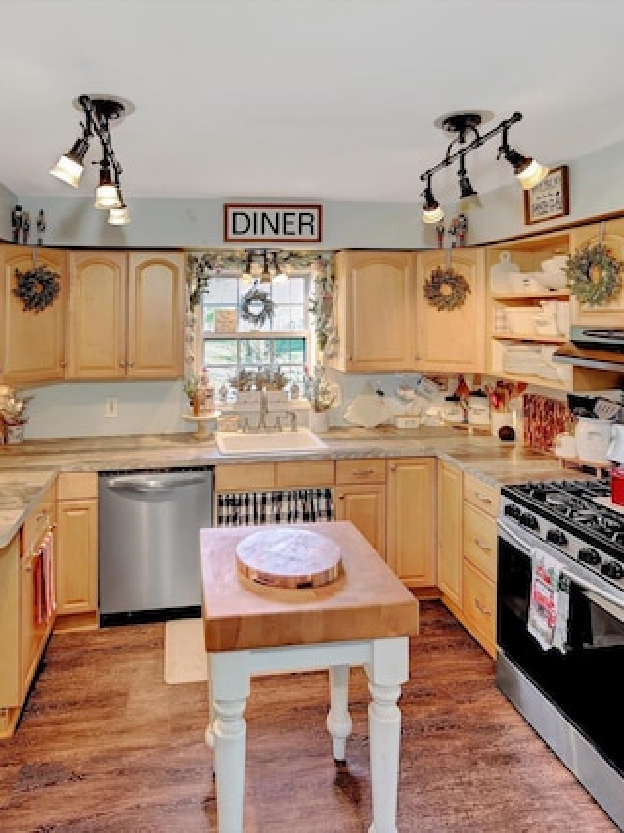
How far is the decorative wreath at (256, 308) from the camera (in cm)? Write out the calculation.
Opposite edges: (256, 285), (256, 327)
Physical span ≈ 29.0 cm
Span in pixels = 327 - 285 = 42 px
Focal length ≈ 630 px
Distance = focal length × physical span / span in pixels = 630 × 29.0 / 42 = 435.0 cm
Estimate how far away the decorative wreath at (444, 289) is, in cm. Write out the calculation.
Opposite edges: (421, 289), (471, 289)
Physical span ≈ 30.7 cm
Span in pixels = 471 - 421 = 50 px
Distance = focal length × physical span / span in pixels = 630 × 30.7 / 50 = 386.8 cm
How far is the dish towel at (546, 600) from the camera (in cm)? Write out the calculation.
Opposite edges: (551, 556), (545, 651)
Physical span ≈ 36.2 cm
Span in pixels = √((551 - 545)² + (651 - 556)²) = 95 px
Distance = focal length × physical span / span in pixels = 630 × 36.2 / 95 = 240.1 cm
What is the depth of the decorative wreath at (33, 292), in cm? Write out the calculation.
Opposite edges: (11, 289), (61, 289)
Physical span ≈ 27.8 cm
Span in pixels = 61 - 11 = 50 px
Distance = focal length × physical span / span in pixels = 630 × 27.8 / 50 = 350.3 cm
